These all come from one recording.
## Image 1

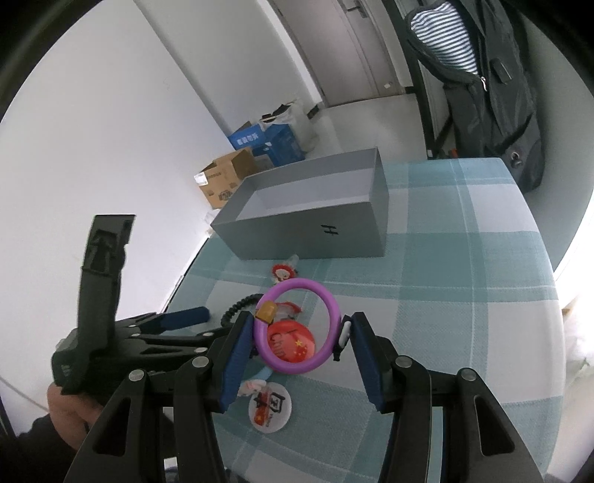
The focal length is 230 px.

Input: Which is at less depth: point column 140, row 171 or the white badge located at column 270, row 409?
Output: the white badge located at column 270, row 409
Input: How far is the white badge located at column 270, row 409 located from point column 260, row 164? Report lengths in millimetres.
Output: about 1323 millimeters
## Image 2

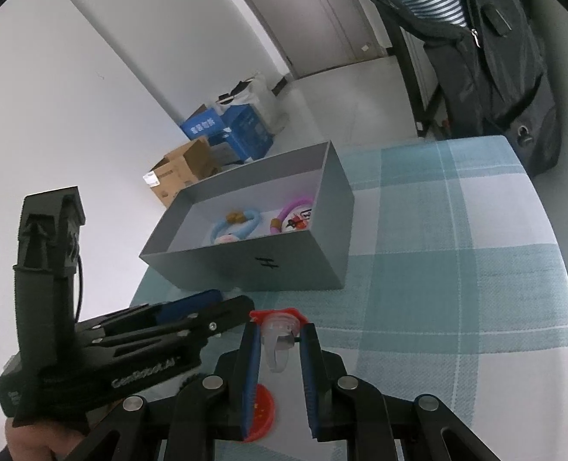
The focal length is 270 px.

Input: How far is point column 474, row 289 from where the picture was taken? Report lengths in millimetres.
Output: about 129 millimeters
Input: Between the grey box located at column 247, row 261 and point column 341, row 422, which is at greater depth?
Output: the grey box located at column 247, row 261
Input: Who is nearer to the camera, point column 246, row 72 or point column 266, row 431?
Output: point column 266, row 431
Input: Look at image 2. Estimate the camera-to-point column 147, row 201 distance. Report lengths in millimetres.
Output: about 1047 millimeters
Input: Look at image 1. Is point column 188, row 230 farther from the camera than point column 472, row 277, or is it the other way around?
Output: point column 188, row 230
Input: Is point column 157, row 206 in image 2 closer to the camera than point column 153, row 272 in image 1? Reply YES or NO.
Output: NO
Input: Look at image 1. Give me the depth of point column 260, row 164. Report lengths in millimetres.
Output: about 1262 millimeters
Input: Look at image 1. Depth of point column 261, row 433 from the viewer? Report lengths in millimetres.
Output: about 136 millimeters
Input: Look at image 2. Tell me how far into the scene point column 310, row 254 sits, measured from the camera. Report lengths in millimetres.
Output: about 157 millimeters
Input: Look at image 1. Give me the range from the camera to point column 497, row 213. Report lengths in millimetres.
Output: about 163 millimeters
